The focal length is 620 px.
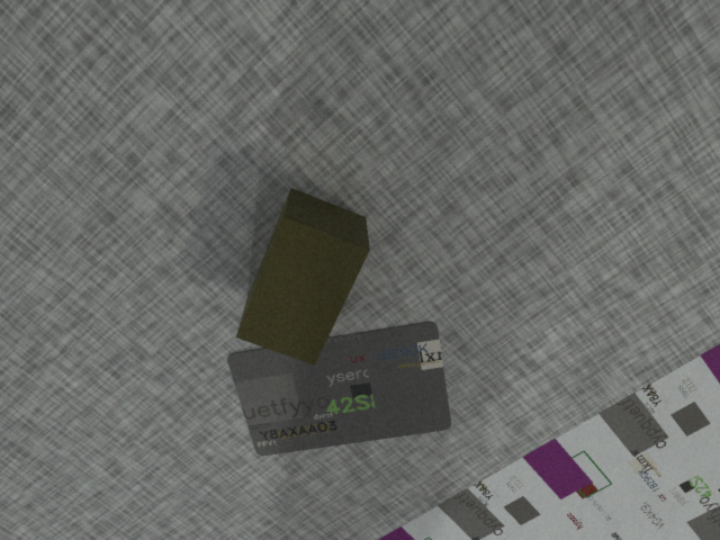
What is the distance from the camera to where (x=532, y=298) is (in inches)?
9.60

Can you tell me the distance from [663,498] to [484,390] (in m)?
0.10

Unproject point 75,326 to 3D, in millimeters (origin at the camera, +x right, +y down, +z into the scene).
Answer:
(-114, 23, 243)

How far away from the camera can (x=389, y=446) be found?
273mm

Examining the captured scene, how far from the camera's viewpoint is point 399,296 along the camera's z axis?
24.2 centimetres

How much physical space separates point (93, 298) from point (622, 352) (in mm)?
211

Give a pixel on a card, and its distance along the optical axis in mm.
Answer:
[344,390], 259 mm

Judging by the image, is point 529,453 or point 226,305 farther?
point 529,453

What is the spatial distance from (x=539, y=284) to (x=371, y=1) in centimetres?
11.9

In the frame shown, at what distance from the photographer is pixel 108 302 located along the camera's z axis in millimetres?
239

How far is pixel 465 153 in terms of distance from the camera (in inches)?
8.61

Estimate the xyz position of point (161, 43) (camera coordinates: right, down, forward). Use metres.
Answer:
(-0.065, -0.074, 0.200)

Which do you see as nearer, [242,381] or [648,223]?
[648,223]

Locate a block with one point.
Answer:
(304, 277)

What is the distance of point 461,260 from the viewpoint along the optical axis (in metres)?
0.24

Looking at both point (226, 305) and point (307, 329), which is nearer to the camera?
point (307, 329)

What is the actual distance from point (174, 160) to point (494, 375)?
0.497ft

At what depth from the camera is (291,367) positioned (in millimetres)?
253

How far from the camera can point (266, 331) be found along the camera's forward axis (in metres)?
0.21
